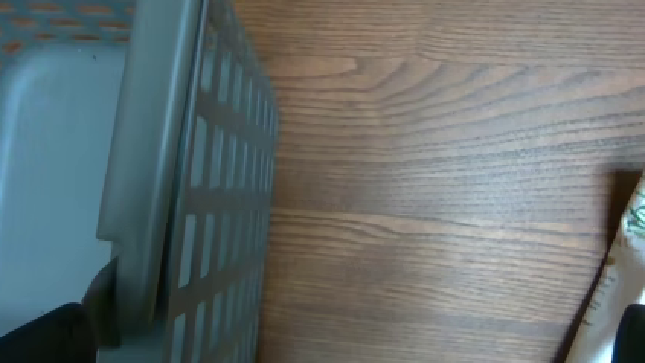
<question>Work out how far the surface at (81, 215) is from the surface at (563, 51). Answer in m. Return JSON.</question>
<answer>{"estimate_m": 0.39}</answer>
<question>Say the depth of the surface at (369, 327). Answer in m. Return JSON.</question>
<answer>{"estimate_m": 0.37}</answer>
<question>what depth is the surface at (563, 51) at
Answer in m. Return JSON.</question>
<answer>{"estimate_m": 0.36}</answer>
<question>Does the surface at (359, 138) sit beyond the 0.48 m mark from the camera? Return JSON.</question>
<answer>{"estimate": false}</answer>
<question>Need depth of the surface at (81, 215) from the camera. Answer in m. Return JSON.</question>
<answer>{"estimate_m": 0.39}</answer>
